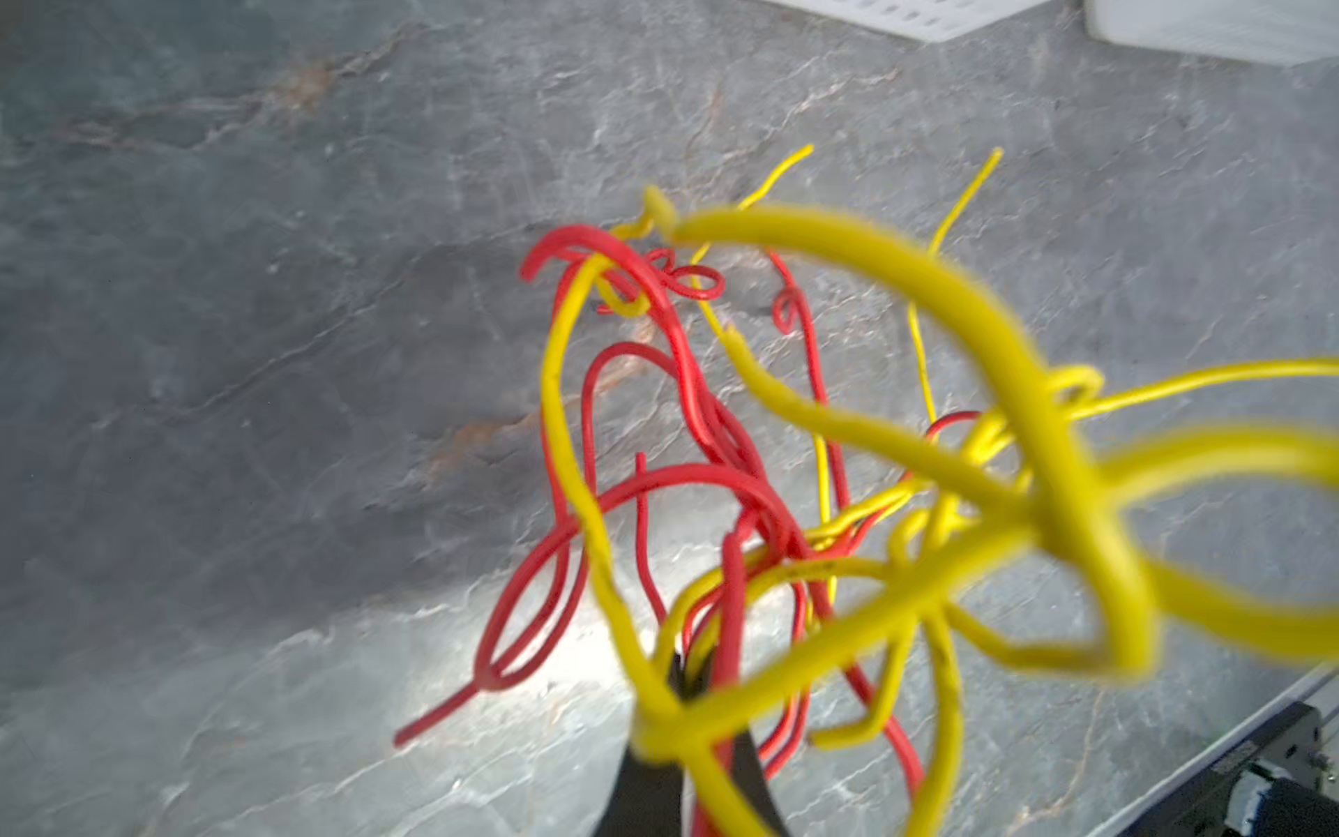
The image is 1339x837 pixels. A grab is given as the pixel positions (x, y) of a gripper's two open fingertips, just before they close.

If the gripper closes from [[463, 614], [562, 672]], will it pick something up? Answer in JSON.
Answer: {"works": true}

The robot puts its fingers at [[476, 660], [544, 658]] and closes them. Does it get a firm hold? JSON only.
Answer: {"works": false, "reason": "too_narrow"}

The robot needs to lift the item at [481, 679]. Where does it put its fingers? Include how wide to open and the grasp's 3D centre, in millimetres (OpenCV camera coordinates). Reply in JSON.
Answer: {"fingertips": [[433, 661], [582, 657]], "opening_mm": 44, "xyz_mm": [-52, 72, 146]}

